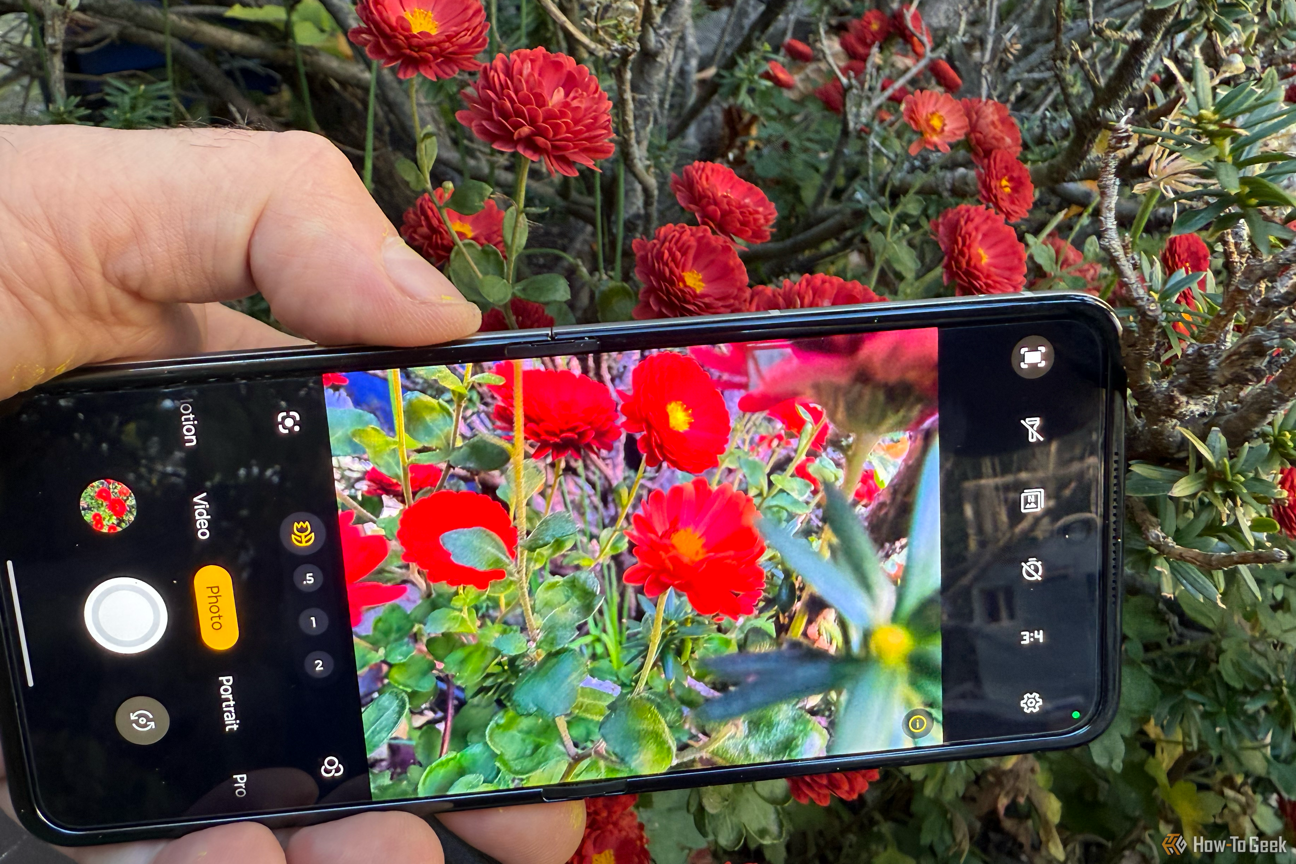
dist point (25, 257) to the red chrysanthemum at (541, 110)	17.5 centimetres
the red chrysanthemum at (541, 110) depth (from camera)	35.2 centimetres
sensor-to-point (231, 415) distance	37.1 centimetres
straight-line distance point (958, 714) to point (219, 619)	25.4 centimetres
